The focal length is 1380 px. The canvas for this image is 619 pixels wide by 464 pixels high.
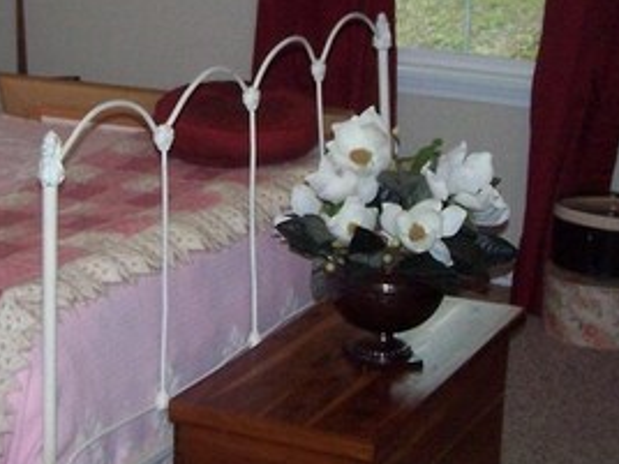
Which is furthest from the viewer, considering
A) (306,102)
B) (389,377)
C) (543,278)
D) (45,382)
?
(543,278)

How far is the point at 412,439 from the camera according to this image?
7.94 ft

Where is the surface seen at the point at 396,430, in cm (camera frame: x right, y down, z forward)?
(14, 33, 232)

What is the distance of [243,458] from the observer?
7.63 feet

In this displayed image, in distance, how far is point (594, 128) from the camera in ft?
13.6

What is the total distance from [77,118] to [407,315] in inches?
58.3

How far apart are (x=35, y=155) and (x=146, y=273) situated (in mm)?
885

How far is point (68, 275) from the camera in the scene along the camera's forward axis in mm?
2269

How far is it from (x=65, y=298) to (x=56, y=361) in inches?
4.8

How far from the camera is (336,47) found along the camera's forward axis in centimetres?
431

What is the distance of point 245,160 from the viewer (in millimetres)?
2957

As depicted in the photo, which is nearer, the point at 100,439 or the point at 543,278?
the point at 100,439

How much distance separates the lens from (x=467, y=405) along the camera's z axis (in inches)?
107

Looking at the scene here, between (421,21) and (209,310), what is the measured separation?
217cm

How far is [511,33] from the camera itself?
4.44 metres

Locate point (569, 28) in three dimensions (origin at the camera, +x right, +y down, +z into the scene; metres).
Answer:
(0.75, -0.59, 4.04)

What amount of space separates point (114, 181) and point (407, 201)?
31.7 inches

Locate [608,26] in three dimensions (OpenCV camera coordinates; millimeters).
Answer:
(863, -596, 4043)

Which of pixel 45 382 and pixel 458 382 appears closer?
pixel 45 382

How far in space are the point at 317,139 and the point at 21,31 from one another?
6.17ft

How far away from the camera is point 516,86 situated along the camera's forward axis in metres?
4.34

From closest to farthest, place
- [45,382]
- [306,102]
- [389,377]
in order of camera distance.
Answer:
1. [45,382]
2. [389,377]
3. [306,102]

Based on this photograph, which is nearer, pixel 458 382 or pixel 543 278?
pixel 458 382
